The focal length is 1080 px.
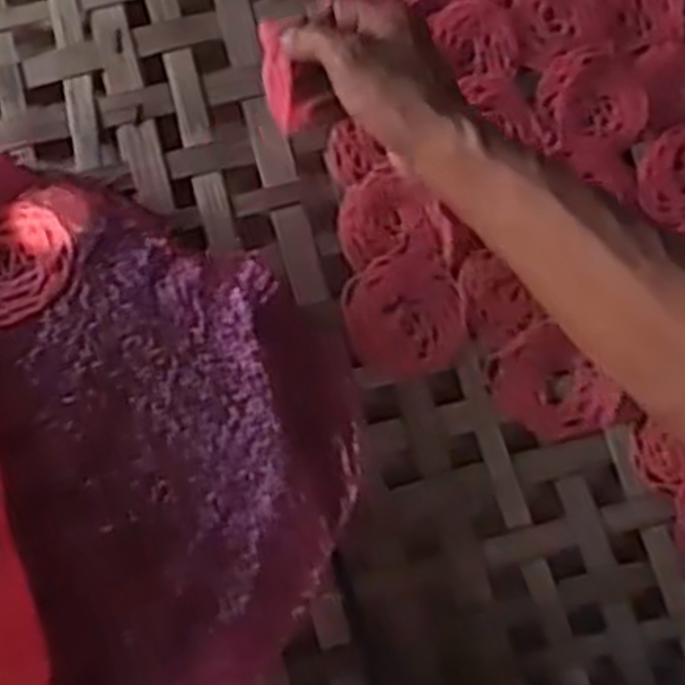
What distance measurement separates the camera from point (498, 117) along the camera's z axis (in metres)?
0.733

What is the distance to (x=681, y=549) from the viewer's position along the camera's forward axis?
71.0cm

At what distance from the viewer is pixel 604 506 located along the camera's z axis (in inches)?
28.03

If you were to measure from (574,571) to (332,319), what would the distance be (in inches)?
8.21

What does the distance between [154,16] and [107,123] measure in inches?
3.27

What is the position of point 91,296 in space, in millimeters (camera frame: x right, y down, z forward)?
(-156, -28, 661)

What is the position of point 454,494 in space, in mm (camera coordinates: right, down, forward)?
(67, 91, 699)

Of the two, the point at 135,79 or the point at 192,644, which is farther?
the point at 135,79

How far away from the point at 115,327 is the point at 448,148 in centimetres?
24.2

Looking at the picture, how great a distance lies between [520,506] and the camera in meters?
0.705

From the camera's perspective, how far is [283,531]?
0.631m

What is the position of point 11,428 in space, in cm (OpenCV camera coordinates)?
(-20.0, 5.2, 64.3)

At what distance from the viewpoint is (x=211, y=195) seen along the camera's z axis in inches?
27.87

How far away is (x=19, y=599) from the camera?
60.1cm

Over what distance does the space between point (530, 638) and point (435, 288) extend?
0.709ft

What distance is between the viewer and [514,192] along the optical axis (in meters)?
0.526

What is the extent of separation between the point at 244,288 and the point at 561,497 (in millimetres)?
236

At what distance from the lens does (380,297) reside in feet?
2.331

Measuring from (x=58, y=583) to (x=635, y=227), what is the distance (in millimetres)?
375

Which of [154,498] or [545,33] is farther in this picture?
[545,33]

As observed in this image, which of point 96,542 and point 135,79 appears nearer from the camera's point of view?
point 96,542
